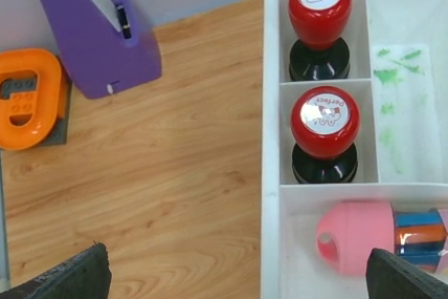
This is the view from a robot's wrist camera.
[request] If a hook dragged the purple stapler horizontally until it reached the nearer side edge of the picture, would it move right or left?
[reply] left
[request] If the camera's near clipping plane were pushed steadily outward, which of the purple stapler or the pink cap near (355, 230) would get clipped first?
[reply] the pink cap
[request] To stretch a string straight from the camera to one object, which needs the shorter string, the pink cap near (355, 230) or the purple stapler?
[reply] the pink cap
[request] In the camera view, does sliding the pink cap near (355, 230) away from the purple stapler mean moving it right or left?
[reply] right
[request] If the picture were mirrored top-to-bottom, would the pink cap near (355, 230) then sit nearer the top edge than the purple stapler?
[reply] yes
